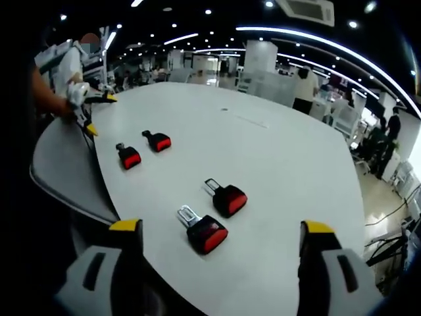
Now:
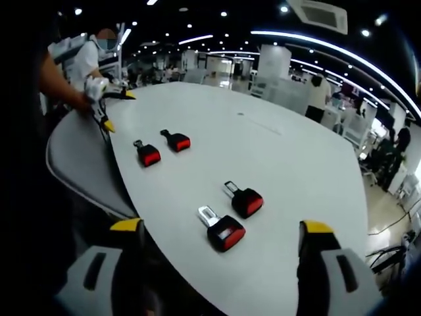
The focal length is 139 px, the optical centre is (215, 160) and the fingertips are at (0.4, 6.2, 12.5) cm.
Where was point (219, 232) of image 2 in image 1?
[199, 233]
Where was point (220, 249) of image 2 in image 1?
[202, 251]
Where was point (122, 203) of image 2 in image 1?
[104, 208]
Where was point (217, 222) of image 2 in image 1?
[197, 223]
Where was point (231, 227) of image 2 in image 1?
[212, 228]
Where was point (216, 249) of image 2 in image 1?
[198, 251]
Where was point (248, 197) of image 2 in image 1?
[230, 195]
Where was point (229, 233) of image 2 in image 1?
[210, 234]
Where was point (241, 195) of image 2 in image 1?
[222, 192]
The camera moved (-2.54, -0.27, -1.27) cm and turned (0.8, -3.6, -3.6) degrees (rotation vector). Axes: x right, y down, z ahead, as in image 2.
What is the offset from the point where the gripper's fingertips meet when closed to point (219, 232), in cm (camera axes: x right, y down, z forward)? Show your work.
Same point in image 1: (199, 233)
Lens distortion: too large to triangulate
Depth by eye ≈ 19.0 cm
Right of the camera ≈ 0.5 cm
Down from the camera ≈ 10.8 cm
From the fingertips = (right, down, depth) - fingertips = (0.5, 10.8, 19.0) - (0.4, 6.2, 12.5) = (0.1, 4.6, 6.5) cm
Between the fingers? no
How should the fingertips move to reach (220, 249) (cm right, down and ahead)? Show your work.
Same point in image 1: (202, 251)
Lens distortion: too large to triangulate
Depth by eye ≈ 18.6 cm
Right of the camera ≈ 0.8 cm
Down from the camera ≈ 13.8 cm
From the fingertips = (right, down, depth) - fingertips = (0.8, 13.8, 18.6) - (0.4, 6.2, 12.5) = (0.4, 7.6, 6.1) cm
Between the fingers? no
